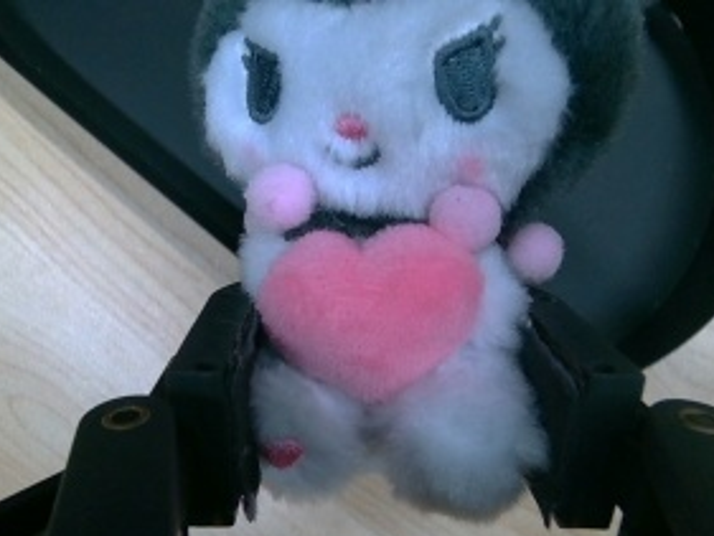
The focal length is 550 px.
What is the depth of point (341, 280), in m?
0.064
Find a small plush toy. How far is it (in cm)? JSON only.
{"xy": [407, 113], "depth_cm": 6.5}
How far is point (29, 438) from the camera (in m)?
0.192
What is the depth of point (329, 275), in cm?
6.5
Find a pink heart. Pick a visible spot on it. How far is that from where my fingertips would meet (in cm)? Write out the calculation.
Where the fingertips would meet: at (378, 336), depth ≈ 11.2 cm
Pink heart: at (367, 306), depth ≈ 6.4 cm
Forward = object depth − fingertip depth = 6.4 − 11.2 = -4.8 cm
Right of the fingertips ≈ -0.5 cm
Down from the fingertips ≈ -0.6 cm
Total distance = √(forward² + right² + down²) = √((-4.8)² + (-0.5)² + (-0.6)²) = 4.9 cm
